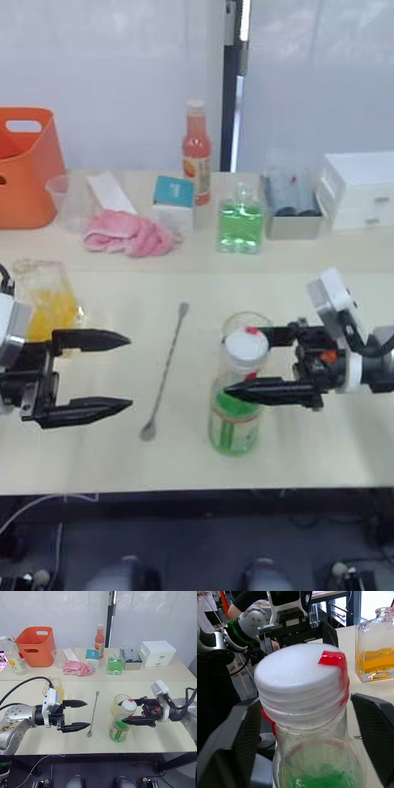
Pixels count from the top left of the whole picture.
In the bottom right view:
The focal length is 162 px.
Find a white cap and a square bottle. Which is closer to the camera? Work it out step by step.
White cap: at (301, 679), depth ≈ 6.2 cm
Square bottle: at (383, 644), depth ≈ 32.3 cm
Comparison: 6.2 < 32.3
Answer: white cap
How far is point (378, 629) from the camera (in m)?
0.314
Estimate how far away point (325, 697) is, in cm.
6.7
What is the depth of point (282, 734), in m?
0.083
